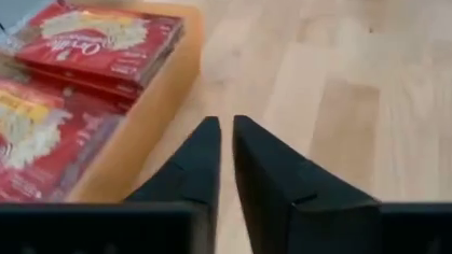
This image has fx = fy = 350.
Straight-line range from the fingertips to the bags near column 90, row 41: 25.0 cm.
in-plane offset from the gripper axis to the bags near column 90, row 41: 10.9 cm left and 2.5 cm down.
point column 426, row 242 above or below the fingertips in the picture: Below.
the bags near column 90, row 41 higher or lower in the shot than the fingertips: Higher.
